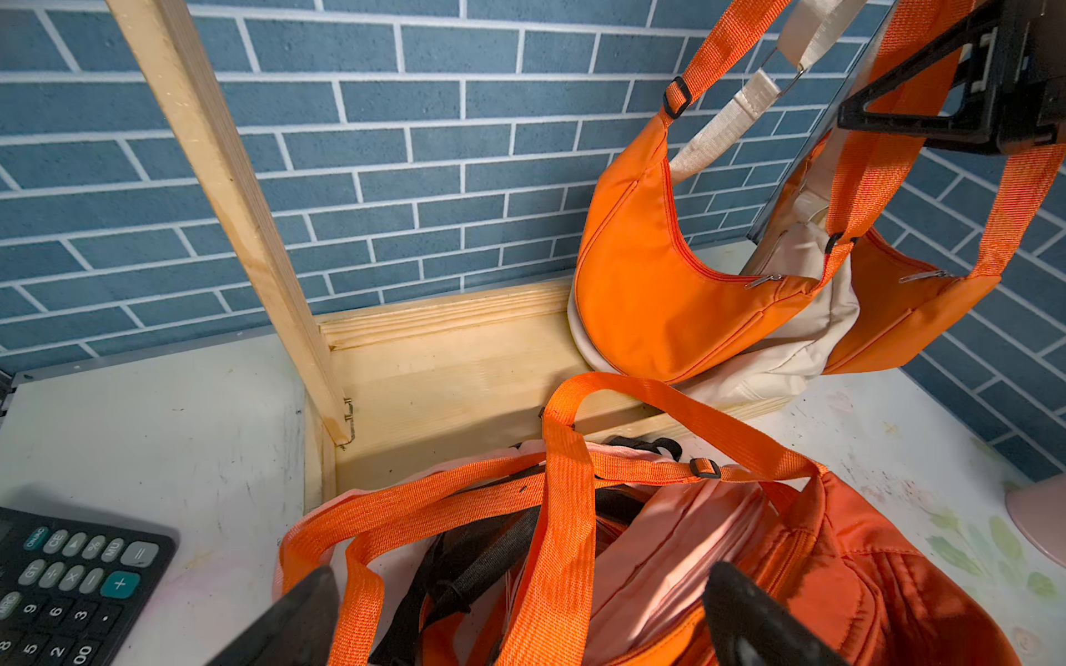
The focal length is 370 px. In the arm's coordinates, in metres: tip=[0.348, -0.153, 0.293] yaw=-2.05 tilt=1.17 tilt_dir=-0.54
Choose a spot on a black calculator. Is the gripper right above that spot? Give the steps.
Black calculator: at (79, 572)
Spot straight below the gripper: (473, 655)
Gap right in the image ≈ -0.316 m
Gap up in the image ≈ 0.047 m
Image right, in the arm's axes = (cos(yaw), sin(yaw)) = (cos(-2.05), sin(-2.05)) = (-0.461, -0.887)
Image up, in the arm's axes = (-sin(yaw), cos(yaw)) = (0.887, -0.461)
Move = gap right · image right + gap up · image up = -0.316 · (-0.461, -0.887) + 0.047 · (0.887, -0.461) = (0.187, 0.259) m
Goal = tip + move = (0.348, -0.153) + (0.187, 0.259) = (0.535, 0.106) m
Length of the move = √(0.187² + 0.259²) = 0.319 m
Lined up (within 0.02 m)? 0.319 ≥ 0.02, so no
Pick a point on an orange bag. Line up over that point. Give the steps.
Orange bag: at (834, 563)
Spot straight below the gripper: (473, 655)
Gap right in the image ≈ 0.204 m
Gap up in the image ≈ 0.032 m
Image right, in the arm's axes = (cos(yaw), sin(yaw)) = (cos(-2.05), sin(-2.05)) = (-0.461, -0.887)
Image up, in the arm's axes = (-sin(yaw), cos(yaw)) = (0.887, -0.461)
Move = gap right · image right + gap up · image up = 0.204 · (-0.461, -0.887) + 0.032 · (0.887, -0.461) = (-0.066, -0.196) m
Goal = tip + move = (0.348, -0.153) + (-0.066, -0.196) = (0.282, -0.349) m
Length of the move = √((-0.066)² + (-0.196)²) = 0.207 m
Already lined up (within 0.02 m)? 0.207 ≥ 0.02, so no
